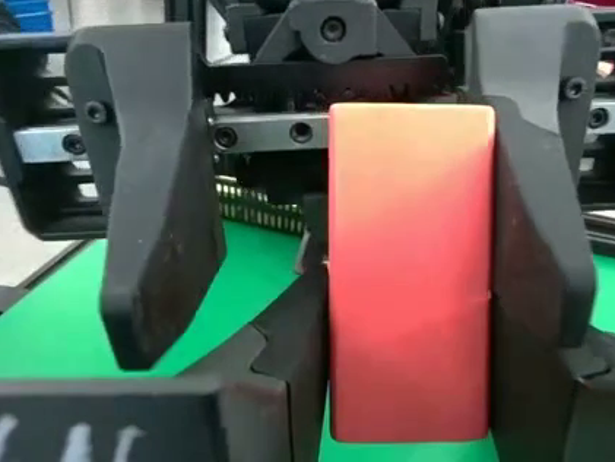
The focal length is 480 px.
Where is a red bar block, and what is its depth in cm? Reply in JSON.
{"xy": [411, 149], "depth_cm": 8.4}
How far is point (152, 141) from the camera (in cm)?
8.9
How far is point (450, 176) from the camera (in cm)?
8.5
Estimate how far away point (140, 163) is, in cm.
8.5
